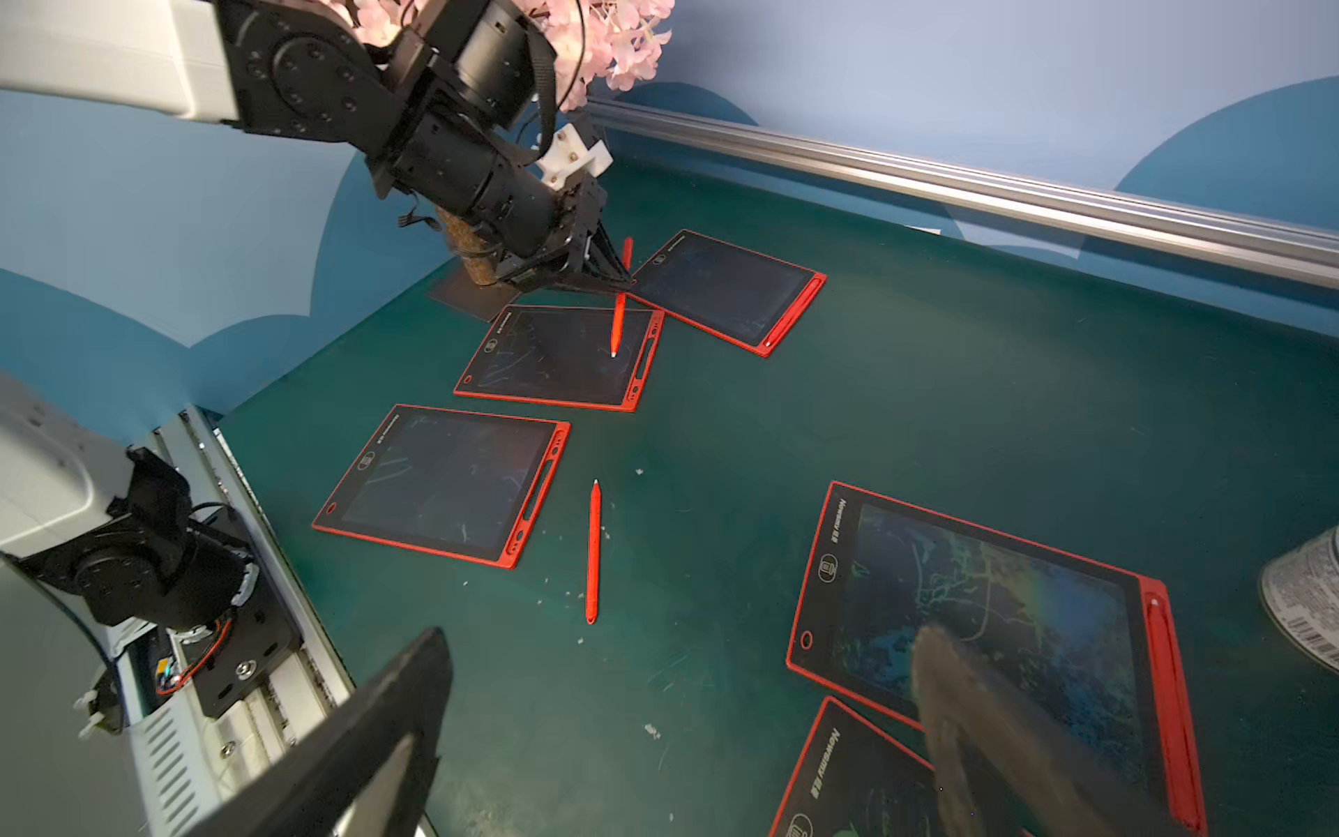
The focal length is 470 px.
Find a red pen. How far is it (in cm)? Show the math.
Location: (593, 550)
Endpoints: (591, 623), (597, 480)
Size in the image = √((597 − 591)² + (623 − 480)²) = 143 px
True size ≈ 11.7 cm
Distance from the camera = focal length × true size ÷ size in the image = 470 × 11.7 ÷ 143 = 38.5 cm
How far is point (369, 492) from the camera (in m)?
0.476
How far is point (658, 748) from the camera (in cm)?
31.1
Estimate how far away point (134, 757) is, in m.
0.352
